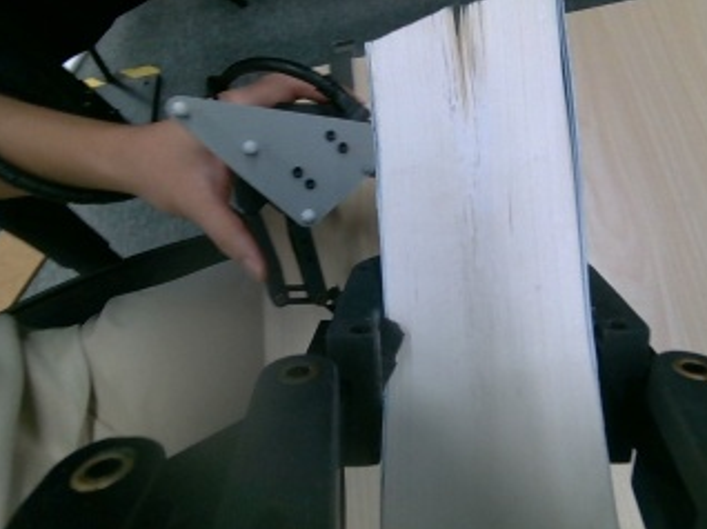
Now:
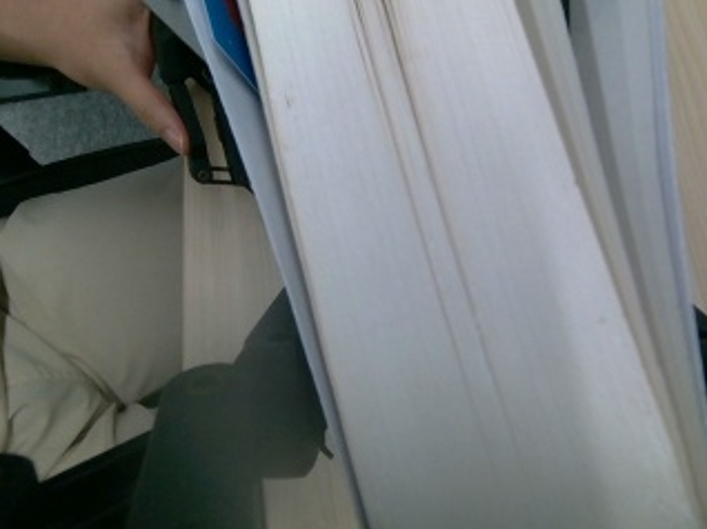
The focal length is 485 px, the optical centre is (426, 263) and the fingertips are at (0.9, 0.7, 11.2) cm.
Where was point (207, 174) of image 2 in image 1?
[284, 296]
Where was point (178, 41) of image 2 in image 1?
[251, 186]
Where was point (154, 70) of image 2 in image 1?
[231, 195]
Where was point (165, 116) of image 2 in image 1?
[244, 245]
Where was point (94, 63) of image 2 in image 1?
[177, 195]
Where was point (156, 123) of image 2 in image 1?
[235, 252]
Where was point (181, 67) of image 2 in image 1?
[255, 202]
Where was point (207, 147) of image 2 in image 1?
[283, 270]
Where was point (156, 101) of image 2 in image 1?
[235, 230]
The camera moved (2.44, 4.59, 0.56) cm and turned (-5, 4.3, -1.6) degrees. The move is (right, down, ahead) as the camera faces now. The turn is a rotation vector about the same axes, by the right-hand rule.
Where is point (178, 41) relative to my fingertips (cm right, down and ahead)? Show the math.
In image 1: (251, 186)
Lens distortion: small
With the camera's turn undone = (251, 186) rotated by (5, -4.3, 1.6) degrees = (208, 133)
Shift in y = 133 - 41 = 92 px
Pixels from centre = 133 - 263 = -130 px
Depth = (focal length · move down - pixels from centre · move ahead) / shift = (485 · 4.59 - (-130) · 0.56) / 92 = (2226.15 - (-72.8)) / 92 = 2298.95 / 92 = 25.0 cm
Right of the camera ≈ -12.9 cm
Down from the camera ≈ -11.6 cm
Offset = (right, down, depth) - fingertips = (-12.9, -11.6, 25.0) - (0.9, 0.7, 11.2) = (-13.8, -12.3, 13.8) cm
Between the fingers? no
